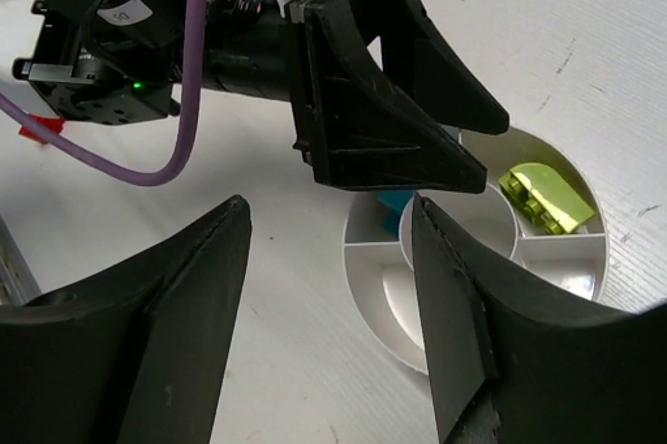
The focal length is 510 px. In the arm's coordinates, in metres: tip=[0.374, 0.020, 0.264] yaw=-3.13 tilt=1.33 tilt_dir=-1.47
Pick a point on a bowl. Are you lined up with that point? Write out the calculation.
Bowl: at (365, 281)
Going straight down, the gripper lands at: (461, 311)
Gap right in the image ≈ -0.052 m
Gap up in the image ≈ 0.014 m
Image right, in the arm's axes = (cos(yaw), sin(yaw)) = (cos(-3.13), sin(-3.13)) = (-1.000, -0.012)
Image up, in the arm's axes = (-sin(yaw), cos(yaw)) = (0.012, -1.000)
Move = gap right × image right + gap up × image up = -0.052 × (-1.000, -0.012) + 0.014 × (0.012, -1.000) = (0.052, -0.013) m
New position = tip + move = (0.374, 0.020) + (0.052, -0.013) = (0.426, 0.007) m
Distance to move = √(0.052² + (-0.013)²) = 0.054 m
Lined up (within 0.02 m)? 0.054 ≥ 0.02, so no
